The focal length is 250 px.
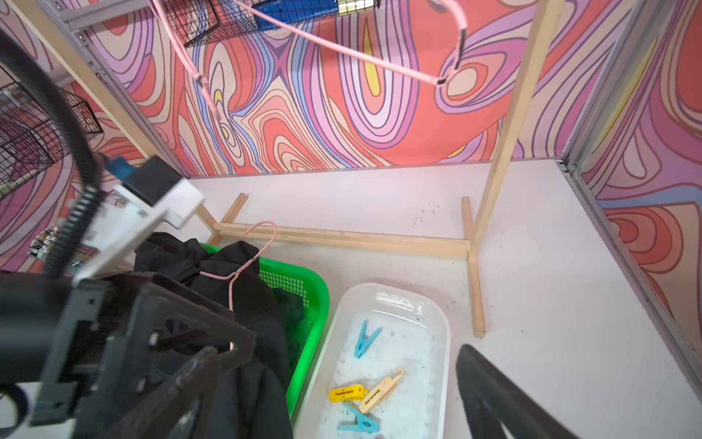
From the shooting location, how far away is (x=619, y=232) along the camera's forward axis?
0.479m

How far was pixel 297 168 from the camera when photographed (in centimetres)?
81.3

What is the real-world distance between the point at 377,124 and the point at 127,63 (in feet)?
2.302

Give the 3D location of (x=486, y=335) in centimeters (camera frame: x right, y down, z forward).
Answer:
(23.0, 16.9, 38.1)

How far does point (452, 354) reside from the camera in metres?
0.375

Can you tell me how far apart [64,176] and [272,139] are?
0.529 meters

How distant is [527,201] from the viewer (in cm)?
52.9

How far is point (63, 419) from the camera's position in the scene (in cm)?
12.2

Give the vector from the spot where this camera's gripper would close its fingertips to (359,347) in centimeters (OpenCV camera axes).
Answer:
(3.3, 14.6, 30.8)

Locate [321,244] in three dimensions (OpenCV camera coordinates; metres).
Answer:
(-0.041, 0.053, 0.559)

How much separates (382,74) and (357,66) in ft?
0.203

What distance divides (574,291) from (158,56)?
3.367ft

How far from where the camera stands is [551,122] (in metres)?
0.567

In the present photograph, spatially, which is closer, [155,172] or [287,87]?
[155,172]

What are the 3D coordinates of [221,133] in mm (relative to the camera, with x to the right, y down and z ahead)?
(-373, -253, 776)

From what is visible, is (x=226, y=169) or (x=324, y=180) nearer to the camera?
(x=324, y=180)

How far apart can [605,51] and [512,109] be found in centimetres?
41.7

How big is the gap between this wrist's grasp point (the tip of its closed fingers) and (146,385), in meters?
0.120

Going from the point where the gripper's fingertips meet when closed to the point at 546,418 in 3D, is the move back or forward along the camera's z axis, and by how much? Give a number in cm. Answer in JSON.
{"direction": "back", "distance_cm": 3.2}

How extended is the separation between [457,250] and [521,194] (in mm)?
233

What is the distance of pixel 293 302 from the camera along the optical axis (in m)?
0.429

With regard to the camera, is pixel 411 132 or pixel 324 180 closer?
pixel 411 132

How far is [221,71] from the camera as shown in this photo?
64.5 cm

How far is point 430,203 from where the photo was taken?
58.5cm

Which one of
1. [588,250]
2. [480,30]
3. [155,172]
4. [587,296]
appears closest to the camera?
[155,172]

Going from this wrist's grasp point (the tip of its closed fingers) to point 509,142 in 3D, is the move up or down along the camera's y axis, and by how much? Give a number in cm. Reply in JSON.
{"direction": "up", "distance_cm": 13.4}

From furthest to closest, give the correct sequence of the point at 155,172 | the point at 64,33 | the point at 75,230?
the point at 64,33
the point at 155,172
the point at 75,230
